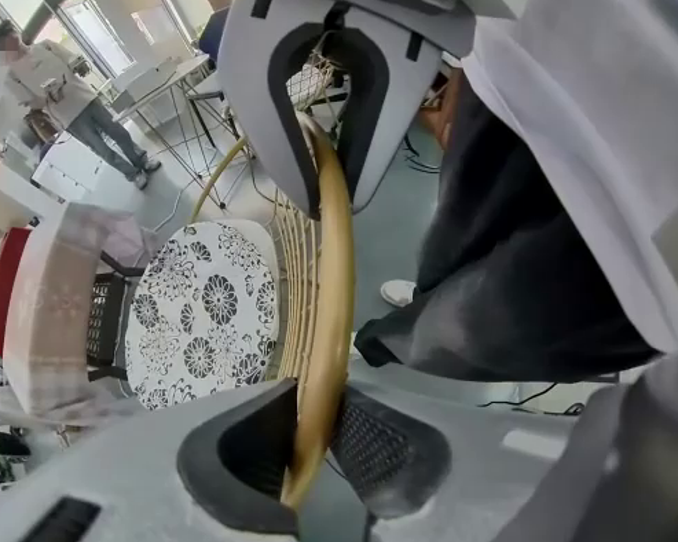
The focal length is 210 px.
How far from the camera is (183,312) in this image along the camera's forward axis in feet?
1.221

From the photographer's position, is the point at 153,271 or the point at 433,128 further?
the point at 433,128

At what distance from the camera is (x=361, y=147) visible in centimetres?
9.3

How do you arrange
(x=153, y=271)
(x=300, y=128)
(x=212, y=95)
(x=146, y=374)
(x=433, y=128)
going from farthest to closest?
(x=433, y=128)
(x=212, y=95)
(x=153, y=271)
(x=146, y=374)
(x=300, y=128)

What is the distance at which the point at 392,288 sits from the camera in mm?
816

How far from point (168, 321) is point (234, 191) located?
0.957 meters

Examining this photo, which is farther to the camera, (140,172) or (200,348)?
(140,172)

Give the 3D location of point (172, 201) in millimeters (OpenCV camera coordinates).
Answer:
(-1127, -496, 1125)

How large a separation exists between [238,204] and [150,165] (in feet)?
4.026

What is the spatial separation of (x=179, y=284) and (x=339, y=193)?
1.540 feet

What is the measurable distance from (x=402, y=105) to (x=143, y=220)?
1.771 meters

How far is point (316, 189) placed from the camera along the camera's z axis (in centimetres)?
10.1

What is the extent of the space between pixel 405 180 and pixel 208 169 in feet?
4.181

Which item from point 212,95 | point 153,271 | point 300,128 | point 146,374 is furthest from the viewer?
point 212,95

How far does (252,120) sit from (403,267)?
34.54 inches

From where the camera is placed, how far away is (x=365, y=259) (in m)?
0.904

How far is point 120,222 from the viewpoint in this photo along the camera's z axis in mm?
448

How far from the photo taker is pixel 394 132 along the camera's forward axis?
0.091m

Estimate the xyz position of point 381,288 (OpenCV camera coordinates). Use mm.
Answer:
(173, 69, 841)

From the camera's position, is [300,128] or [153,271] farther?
[153,271]

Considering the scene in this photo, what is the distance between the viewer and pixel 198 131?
140.2 cm

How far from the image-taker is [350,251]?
8.0 cm

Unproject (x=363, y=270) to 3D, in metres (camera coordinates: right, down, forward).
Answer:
(0.105, -0.003, 0.886)
